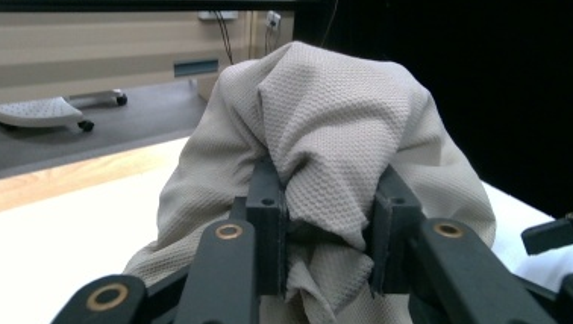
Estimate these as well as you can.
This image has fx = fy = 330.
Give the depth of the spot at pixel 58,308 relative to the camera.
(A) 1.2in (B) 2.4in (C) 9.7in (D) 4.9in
(C)
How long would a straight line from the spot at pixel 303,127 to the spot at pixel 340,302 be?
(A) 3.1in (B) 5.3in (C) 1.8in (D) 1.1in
(C)
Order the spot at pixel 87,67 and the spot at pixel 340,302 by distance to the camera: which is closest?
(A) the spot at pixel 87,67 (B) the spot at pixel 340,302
(B)
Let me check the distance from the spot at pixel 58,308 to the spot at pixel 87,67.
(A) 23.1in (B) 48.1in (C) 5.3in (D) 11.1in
(B)
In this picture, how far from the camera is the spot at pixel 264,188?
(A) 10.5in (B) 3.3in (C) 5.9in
(B)
